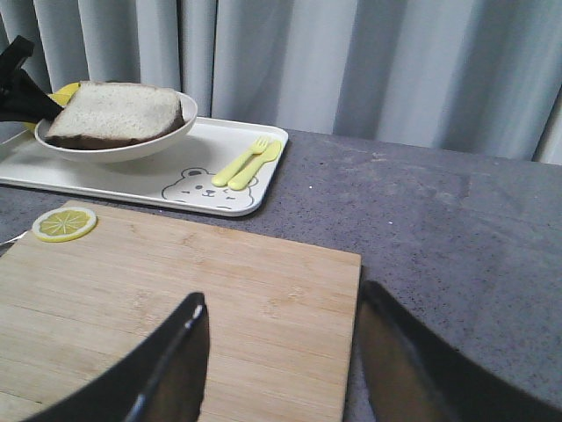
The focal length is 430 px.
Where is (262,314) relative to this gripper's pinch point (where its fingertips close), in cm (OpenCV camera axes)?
(-1.6, 6.1, 23.9)

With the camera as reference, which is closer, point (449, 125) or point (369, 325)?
point (369, 325)

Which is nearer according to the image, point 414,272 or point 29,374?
point 29,374

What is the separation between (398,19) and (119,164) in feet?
1.529

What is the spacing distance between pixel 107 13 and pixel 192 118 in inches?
12.82

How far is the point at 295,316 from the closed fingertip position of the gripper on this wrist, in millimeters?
248

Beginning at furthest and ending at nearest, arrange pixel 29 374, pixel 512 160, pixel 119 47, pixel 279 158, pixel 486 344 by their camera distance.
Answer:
1. pixel 119 47
2. pixel 512 160
3. pixel 279 158
4. pixel 486 344
5. pixel 29 374

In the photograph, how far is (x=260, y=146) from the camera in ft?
2.137

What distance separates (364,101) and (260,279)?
17.65 inches

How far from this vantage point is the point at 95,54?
0.768 metres

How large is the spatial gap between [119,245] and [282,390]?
21.6 centimetres

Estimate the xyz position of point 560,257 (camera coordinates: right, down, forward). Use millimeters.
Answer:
(309, 61, 477)

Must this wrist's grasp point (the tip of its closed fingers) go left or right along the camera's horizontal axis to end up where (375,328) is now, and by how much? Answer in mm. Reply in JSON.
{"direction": "right", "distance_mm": 18}

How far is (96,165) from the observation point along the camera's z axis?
57.1 centimetres

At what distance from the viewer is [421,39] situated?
26.34 inches

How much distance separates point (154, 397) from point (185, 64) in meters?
0.739

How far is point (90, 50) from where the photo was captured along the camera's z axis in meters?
0.767

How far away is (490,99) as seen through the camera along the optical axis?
0.697m

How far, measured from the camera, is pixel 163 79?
0.752 m

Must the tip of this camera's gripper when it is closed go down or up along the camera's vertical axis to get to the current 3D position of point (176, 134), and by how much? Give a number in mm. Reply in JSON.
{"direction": "up", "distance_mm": 116}

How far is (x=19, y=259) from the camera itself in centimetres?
39.3

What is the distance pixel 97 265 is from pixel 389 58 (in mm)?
541

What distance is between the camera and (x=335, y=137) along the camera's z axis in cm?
72.7

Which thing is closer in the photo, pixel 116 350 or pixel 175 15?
pixel 116 350

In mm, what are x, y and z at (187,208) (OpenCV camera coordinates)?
(-105, 9, 501)

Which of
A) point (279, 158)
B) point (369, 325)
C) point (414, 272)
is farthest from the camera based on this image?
point (279, 158)

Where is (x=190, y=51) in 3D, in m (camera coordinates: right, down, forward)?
(-0.146, -0.249, 0.725)
